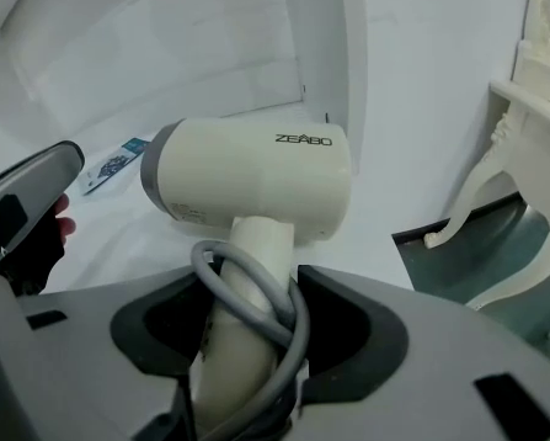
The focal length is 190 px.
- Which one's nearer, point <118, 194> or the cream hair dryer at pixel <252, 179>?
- The cream hair dryer at pixel <252, 179>.
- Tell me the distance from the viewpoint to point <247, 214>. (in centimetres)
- Approx. 10.4 cm.
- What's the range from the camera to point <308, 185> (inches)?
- Approx. 3.7 in.
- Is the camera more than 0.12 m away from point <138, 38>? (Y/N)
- Y.
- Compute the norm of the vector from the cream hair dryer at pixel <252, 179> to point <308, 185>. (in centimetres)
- Approx. 2.9 cm.
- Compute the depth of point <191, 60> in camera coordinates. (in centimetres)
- Approx. 23.9 cm.
